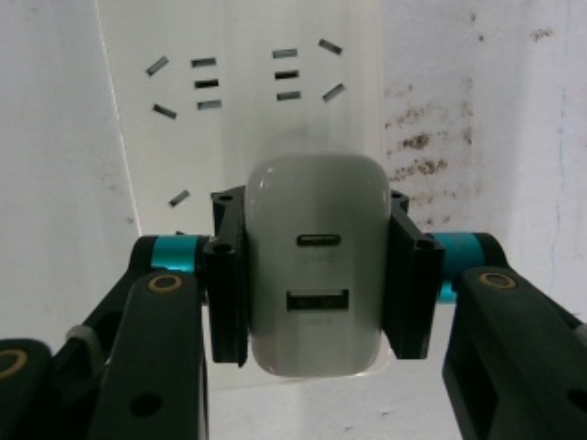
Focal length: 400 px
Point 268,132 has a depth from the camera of 0.128 m.
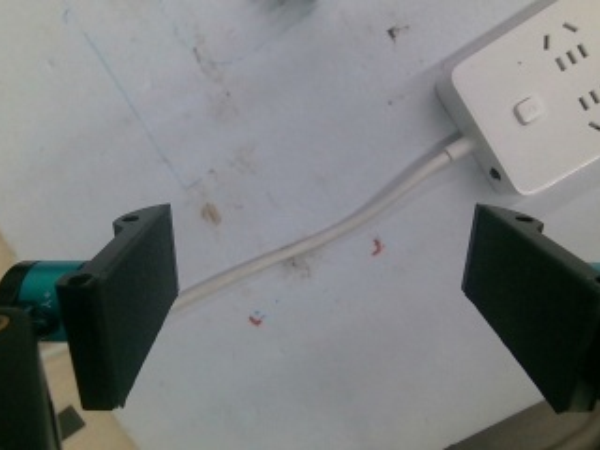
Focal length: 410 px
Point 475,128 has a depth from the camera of 0.234 m.
